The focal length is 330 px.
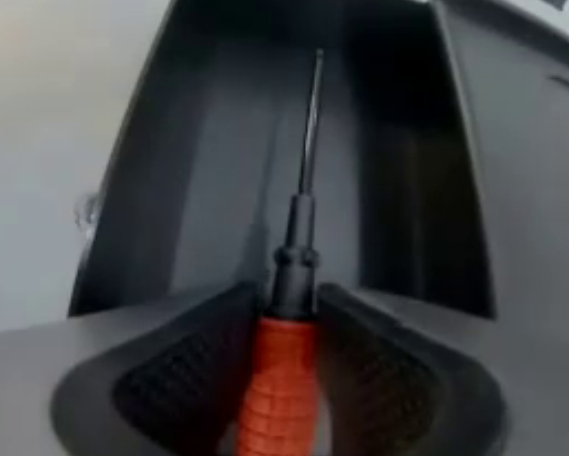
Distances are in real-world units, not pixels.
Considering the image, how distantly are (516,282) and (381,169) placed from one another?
0.09 metres

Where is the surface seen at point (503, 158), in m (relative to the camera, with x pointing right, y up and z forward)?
(0.092, 0.024, 0.122)

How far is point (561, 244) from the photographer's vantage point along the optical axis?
122 millimetres

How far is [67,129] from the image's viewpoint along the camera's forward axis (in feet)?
0.47

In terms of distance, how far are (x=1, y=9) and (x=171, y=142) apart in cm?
14.6

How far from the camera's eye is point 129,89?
0.504 ft

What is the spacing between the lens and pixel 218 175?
0.511 feet

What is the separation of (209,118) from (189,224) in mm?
54

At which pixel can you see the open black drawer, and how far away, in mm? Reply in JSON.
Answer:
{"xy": [242, 131], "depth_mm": 161}

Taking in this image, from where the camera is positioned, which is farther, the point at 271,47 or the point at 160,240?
the point at 271,47

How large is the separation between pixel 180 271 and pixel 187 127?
0.07 metres

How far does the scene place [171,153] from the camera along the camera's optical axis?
0.485 ft

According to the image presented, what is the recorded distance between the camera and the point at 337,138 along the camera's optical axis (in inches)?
6.83

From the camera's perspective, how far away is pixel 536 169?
127mm

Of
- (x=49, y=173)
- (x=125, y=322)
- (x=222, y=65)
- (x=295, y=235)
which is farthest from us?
(x=222, y=65)

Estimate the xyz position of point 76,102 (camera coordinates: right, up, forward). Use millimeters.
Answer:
(-107, 57, 145)

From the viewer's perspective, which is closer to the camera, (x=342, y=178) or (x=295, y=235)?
(x=295, y=235)

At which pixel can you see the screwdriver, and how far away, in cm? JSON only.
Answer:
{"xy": [273, 399], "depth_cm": 11.0}

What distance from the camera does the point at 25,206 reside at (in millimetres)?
133
